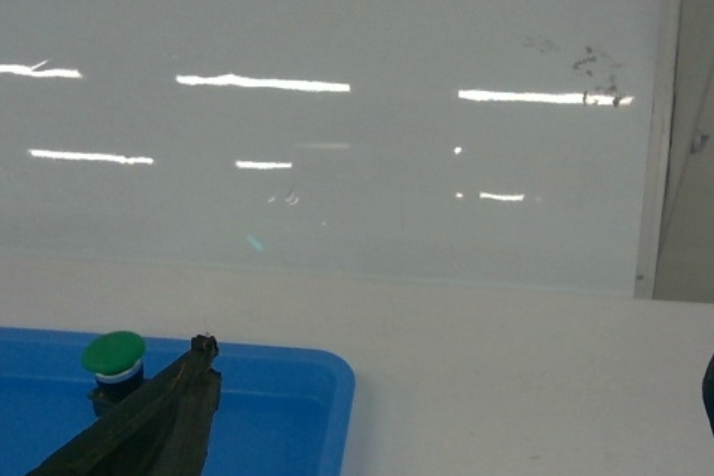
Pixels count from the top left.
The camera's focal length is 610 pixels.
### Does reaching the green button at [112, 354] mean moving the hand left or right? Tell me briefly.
For alignment with the green button at [112, 354], the direction of travel is left.

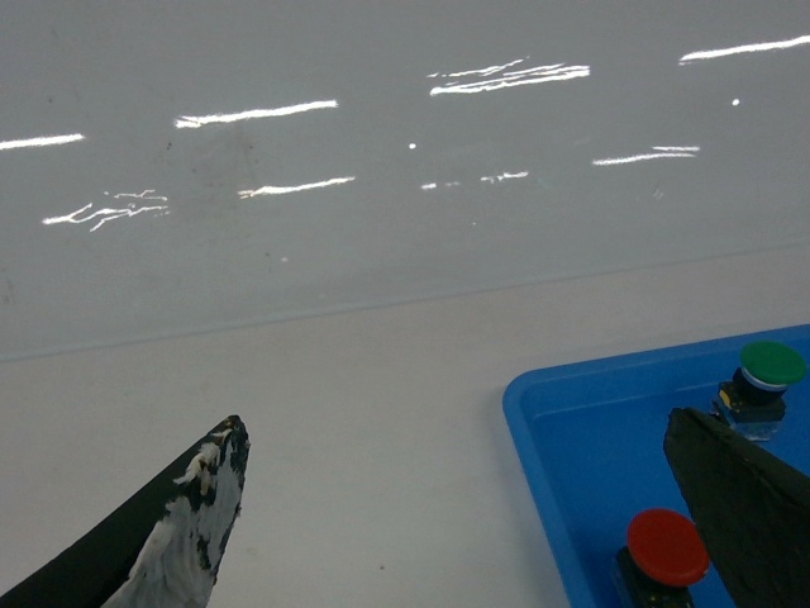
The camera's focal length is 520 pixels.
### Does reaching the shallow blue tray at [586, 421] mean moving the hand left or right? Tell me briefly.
For alignment with the shallow blue tray at [586, 421], the direction of travel is right.

